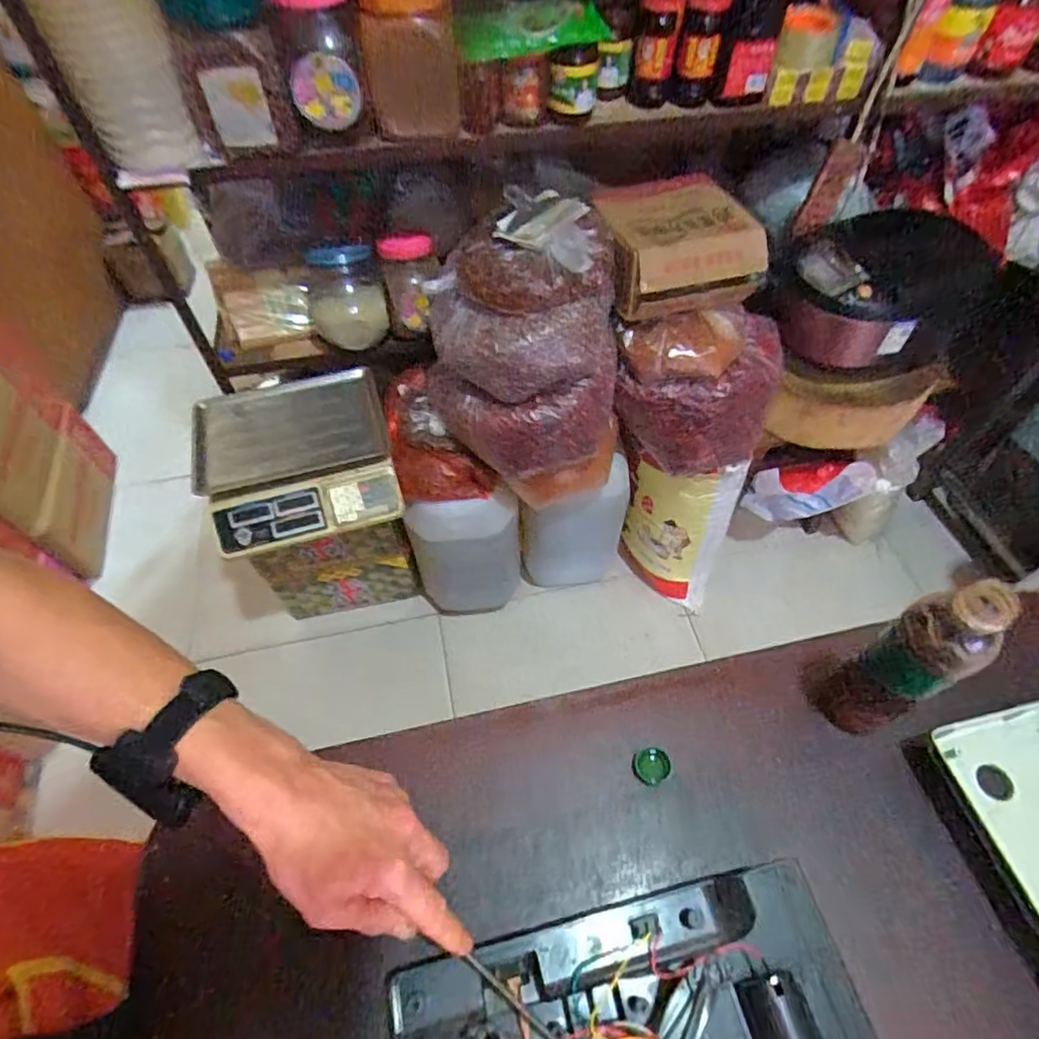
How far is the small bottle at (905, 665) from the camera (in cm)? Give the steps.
Opposite edges: (818, 710), (1021, 596)
True size ≈ 18.6 cm
Size in pixels = √((1021 − 818)² + (710 − 596)²) = 233 px
Focal length ≈ 590 px
Depth = focal length × true size / size in pixels = 590 × 18.6 / 233 = 47.1 cm
